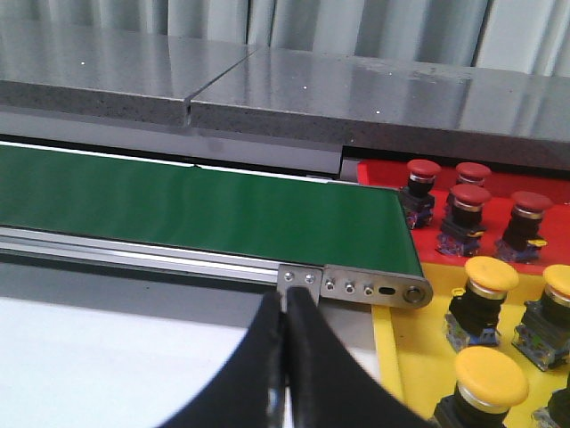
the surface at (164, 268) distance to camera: 34.0 cm
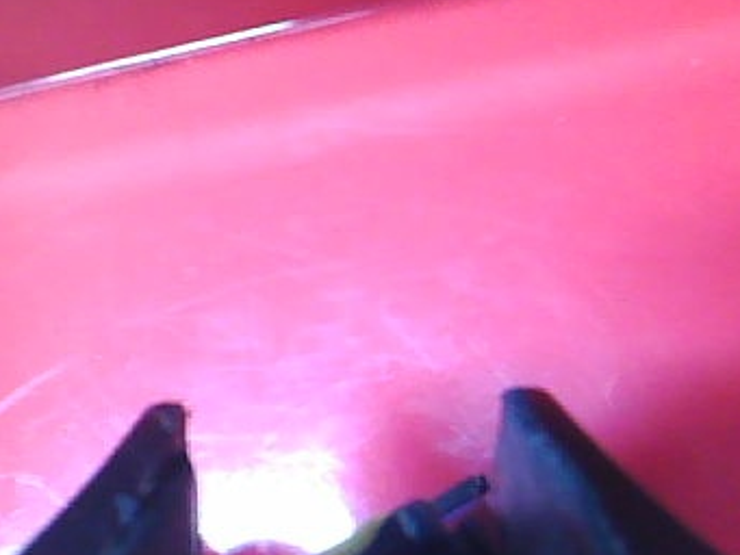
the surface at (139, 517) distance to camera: 9.0 cm
